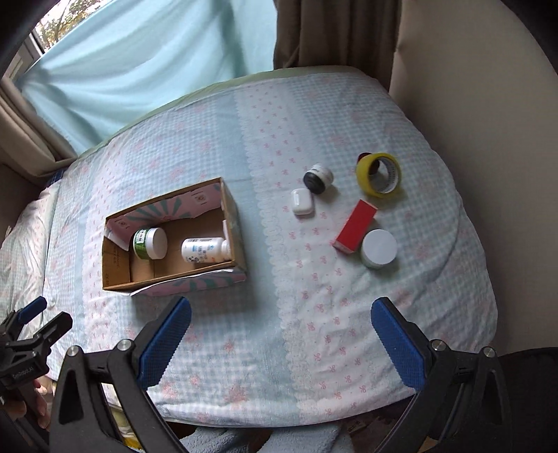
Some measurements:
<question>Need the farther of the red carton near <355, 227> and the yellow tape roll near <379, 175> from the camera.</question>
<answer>the yellow tape roll</answer>
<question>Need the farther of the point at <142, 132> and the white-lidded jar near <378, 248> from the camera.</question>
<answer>the point at <142, 132></answer>
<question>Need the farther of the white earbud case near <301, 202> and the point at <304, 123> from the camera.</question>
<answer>the point at <304, 123></answer>
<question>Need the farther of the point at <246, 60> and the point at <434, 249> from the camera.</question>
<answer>the point at <246, 60></answer>
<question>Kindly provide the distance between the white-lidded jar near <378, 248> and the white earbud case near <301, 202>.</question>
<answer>~179 mm</answer>
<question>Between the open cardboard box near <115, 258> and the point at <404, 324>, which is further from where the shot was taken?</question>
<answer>the open cardboard box near <115, 258></answer>
